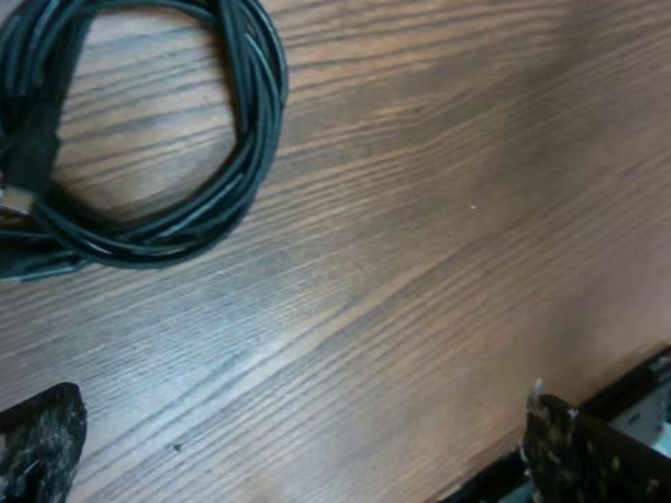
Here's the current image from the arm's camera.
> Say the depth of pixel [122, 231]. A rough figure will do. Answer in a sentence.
Its depth is about 18 centimetres.
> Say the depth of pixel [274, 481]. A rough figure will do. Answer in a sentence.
Its depth is about 27 centimetres.
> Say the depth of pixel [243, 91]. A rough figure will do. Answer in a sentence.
Its depth is about 18 centimetres.
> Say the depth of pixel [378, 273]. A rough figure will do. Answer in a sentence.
Its depth is about 26 centimetres.
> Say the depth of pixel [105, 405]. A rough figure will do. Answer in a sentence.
Its depth is about 21 centimetres.
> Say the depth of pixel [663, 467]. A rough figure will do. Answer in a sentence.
Its depth is about 7 centimetres.
